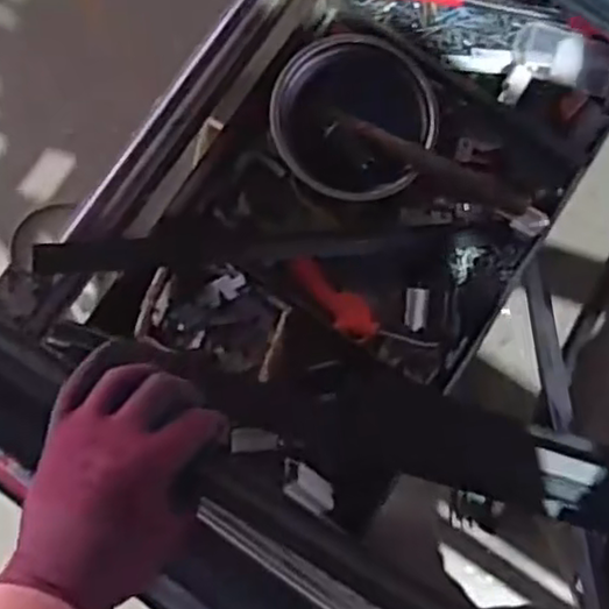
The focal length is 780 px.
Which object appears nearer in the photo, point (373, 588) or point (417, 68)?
point (373, 588)

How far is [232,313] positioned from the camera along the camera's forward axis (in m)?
0.985

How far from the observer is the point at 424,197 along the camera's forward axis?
1028 mm

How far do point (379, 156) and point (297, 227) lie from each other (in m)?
0.158

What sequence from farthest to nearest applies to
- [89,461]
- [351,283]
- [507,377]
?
[507,377], [351,283], [89,461]

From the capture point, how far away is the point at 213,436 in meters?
0.574

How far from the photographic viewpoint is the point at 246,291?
96.9cm

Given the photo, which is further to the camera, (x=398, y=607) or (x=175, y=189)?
(x=175, y=189)

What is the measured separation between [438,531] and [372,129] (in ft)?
2.937

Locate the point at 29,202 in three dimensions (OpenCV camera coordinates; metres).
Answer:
(-0.569, -0.218, 1.663)

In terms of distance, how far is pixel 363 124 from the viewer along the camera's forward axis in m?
0.969

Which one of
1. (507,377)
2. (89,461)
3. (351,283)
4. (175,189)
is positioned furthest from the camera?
(507,377)

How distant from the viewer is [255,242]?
1060 mm

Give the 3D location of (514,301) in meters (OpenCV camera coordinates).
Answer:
(0.413, -0.007, 1.521)

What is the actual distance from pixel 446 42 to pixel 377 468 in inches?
22.20

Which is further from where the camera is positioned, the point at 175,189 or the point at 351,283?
the point at 351,283

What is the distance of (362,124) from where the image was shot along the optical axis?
97.0 centimetres

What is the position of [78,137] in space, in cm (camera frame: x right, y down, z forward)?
(-44.8, -33.3, 156.1)

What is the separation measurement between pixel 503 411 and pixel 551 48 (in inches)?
30.01

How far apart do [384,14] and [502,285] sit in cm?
40.7

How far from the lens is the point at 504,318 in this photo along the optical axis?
60.58 inches

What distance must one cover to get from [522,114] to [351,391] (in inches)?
16.57

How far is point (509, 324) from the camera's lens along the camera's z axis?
1.530 metres
